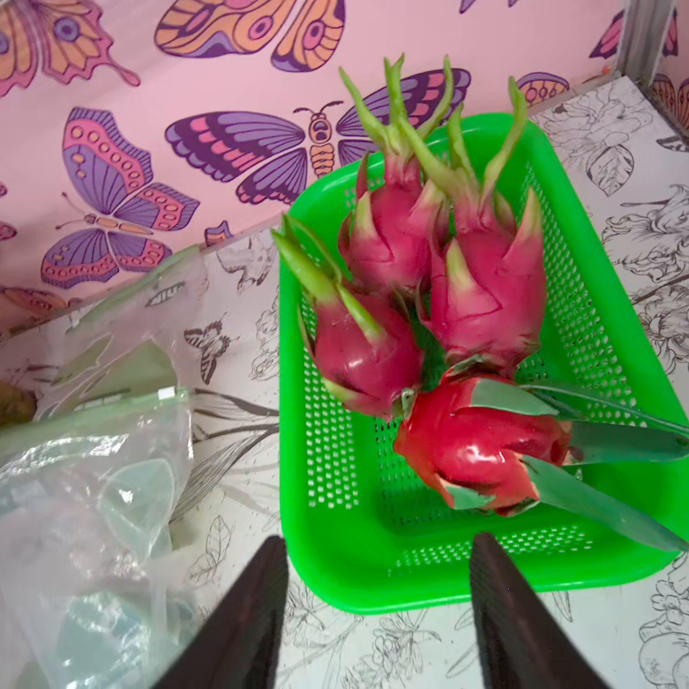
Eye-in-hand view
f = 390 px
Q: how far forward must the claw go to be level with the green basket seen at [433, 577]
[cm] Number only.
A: 9.2
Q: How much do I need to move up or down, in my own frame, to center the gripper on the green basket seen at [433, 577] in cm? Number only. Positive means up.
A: -14.5
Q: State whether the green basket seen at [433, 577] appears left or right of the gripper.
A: right
